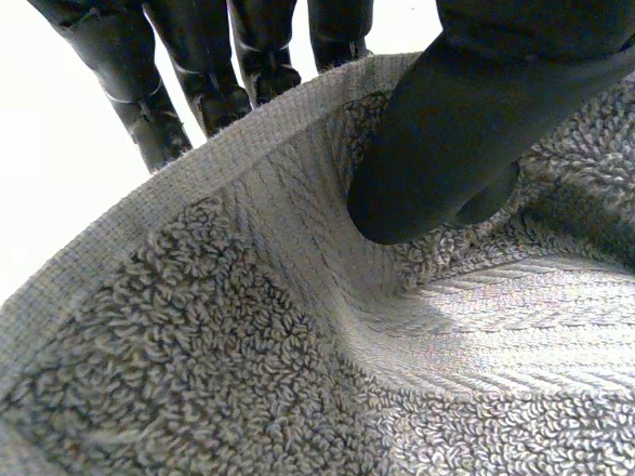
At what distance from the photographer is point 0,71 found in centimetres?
51.7

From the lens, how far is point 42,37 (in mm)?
518

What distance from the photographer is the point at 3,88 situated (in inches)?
20.68

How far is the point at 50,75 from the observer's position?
537 mm
